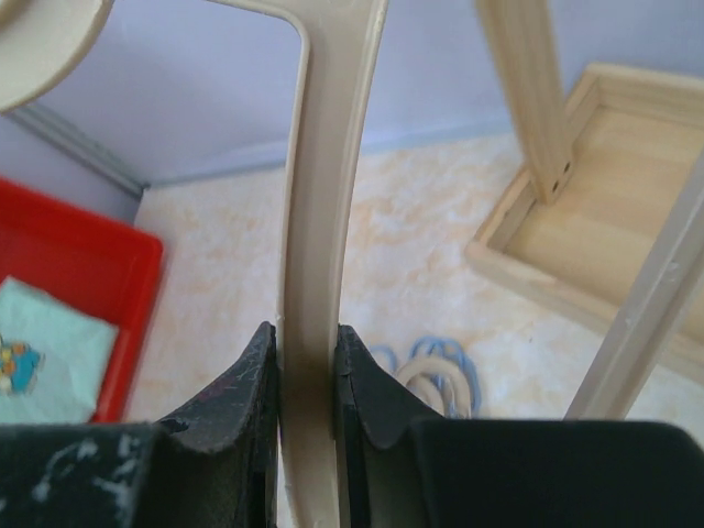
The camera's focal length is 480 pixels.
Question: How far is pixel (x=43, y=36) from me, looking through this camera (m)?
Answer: I'd say 0.09 meters.

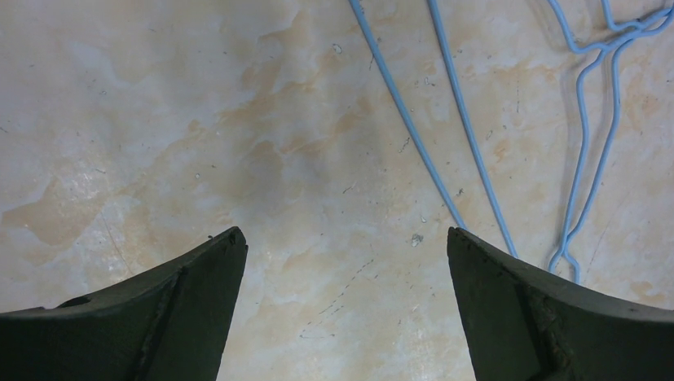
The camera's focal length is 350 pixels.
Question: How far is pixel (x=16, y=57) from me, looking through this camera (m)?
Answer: I'd say 0.16 meters.

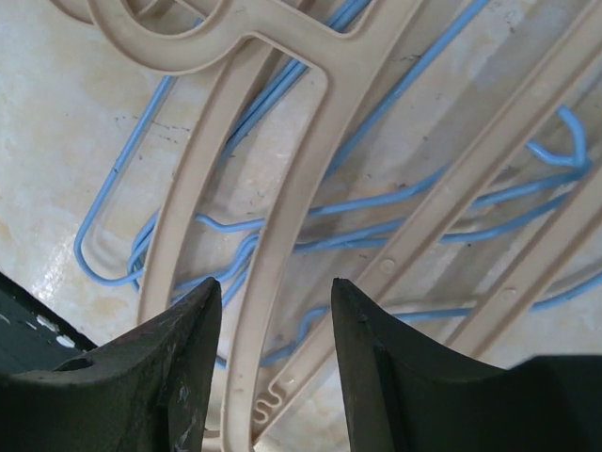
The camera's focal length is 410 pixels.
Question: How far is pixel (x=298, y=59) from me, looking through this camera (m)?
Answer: I'd say 0.16 meters.

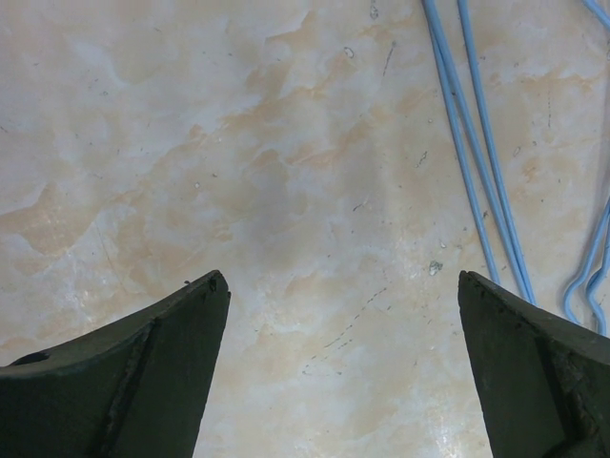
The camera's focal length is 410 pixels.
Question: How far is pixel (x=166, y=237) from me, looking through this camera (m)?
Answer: I'd say 0.21 meters.

